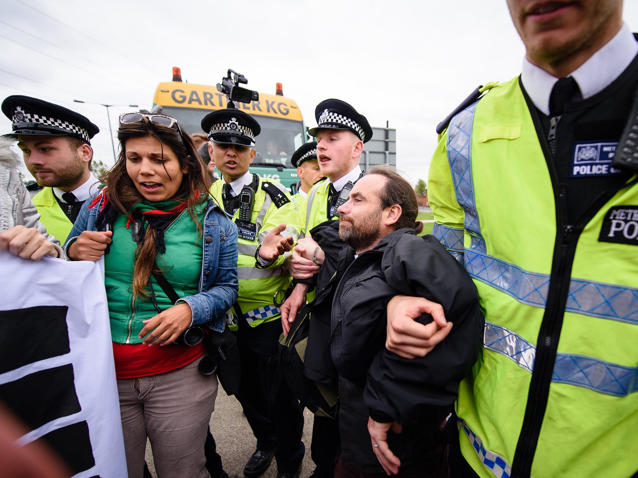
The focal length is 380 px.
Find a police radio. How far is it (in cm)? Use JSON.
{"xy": [245, 203], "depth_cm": 175.7}
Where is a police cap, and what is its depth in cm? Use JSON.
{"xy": [340, 119], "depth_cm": 173.5}
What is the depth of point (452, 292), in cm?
82.9
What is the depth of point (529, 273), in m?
0.81
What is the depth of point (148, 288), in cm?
117.3
